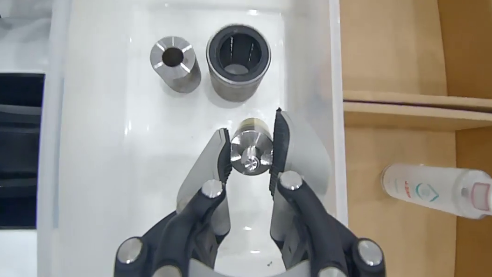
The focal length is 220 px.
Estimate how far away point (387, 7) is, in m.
0.275
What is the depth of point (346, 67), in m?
0.262
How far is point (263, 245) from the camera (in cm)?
23.8
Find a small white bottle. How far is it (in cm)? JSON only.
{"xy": [471, 194], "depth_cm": 15.9}
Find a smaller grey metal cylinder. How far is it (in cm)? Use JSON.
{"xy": [172, 59], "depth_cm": 19.7}
